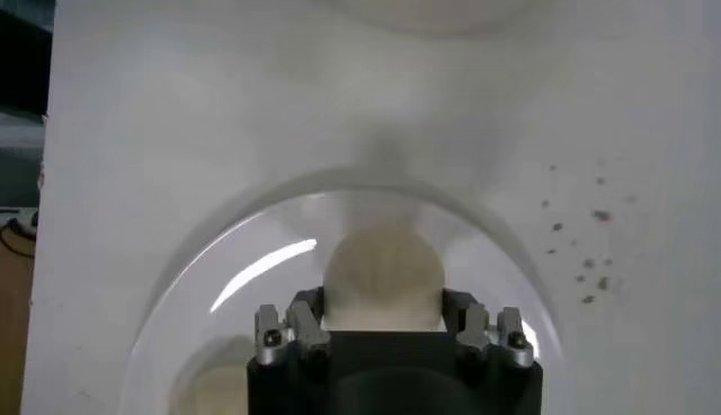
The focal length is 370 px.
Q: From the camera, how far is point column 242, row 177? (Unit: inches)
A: About 11.4 in
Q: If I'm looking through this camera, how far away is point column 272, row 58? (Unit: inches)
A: About 11.8 in
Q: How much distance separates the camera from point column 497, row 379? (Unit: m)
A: About 0.138 m
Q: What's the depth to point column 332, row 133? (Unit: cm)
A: About 29.7 cm
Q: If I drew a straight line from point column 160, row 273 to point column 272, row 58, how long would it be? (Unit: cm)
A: About 19.1 cm
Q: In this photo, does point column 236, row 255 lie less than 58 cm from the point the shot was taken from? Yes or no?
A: Yes
